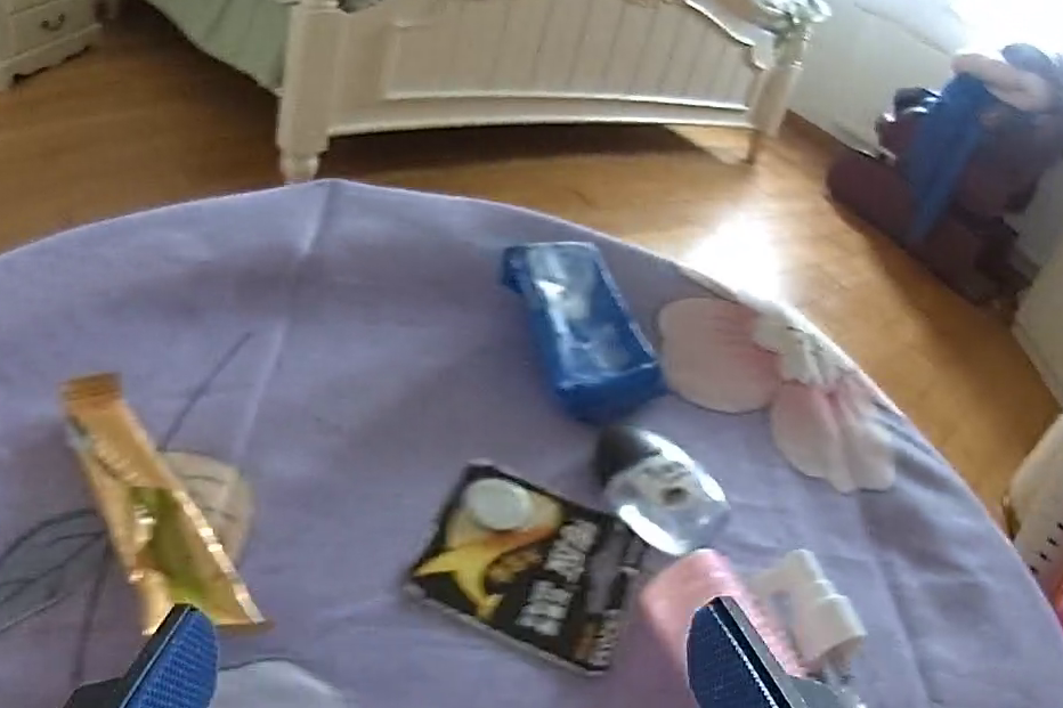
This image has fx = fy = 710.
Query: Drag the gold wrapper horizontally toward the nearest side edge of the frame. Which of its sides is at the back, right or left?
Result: Right
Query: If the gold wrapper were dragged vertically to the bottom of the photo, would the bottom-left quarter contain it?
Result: Yes
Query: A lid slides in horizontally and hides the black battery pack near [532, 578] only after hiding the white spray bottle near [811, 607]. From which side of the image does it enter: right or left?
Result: Right
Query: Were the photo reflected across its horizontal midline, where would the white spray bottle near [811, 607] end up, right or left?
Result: Right
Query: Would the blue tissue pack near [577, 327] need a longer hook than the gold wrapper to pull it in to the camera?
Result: Yes
